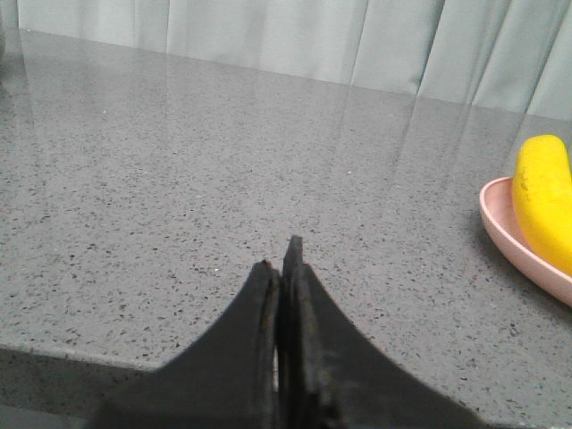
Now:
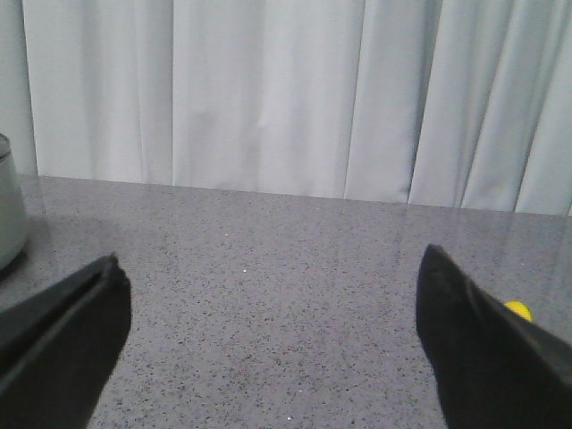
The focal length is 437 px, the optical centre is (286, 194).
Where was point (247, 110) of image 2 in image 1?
out of view
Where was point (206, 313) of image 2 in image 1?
[202, 139]
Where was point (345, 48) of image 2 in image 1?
out of view
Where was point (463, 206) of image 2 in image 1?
[475, 102]
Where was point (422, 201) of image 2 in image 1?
[432, 93]
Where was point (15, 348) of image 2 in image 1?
on the gripper
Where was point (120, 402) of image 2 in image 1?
[105, 185]
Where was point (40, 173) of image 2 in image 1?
[21, 26]
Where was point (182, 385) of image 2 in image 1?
[176, 182]
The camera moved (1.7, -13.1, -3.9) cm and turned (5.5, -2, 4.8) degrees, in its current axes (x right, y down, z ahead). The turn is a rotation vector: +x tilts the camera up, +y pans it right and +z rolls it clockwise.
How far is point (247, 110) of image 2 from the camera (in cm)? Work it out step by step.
In image 1: out of view, so can't triangulate
Depth by eye ≈ 75.4 cm
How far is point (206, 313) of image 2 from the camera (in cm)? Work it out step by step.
In image 1: (202, 139)
Lens distortion: small
With the camera's turn undone = (202, 139) rotated by (-5.5, 2, -4.8) degrees = (216, 188)
Shift in y = 188 - 313 = -125 px
Pixels from centre = 188 - 194 = -6 px
Depth = (focal length · move down - pixels from centre · move ahead) / shift = (437 · (-13.1) - (-6) · (-3.9)) / (-125) = (-5724.7 - 23.4) / (-125) = -5748.1 / (-125) = 46.0 cm
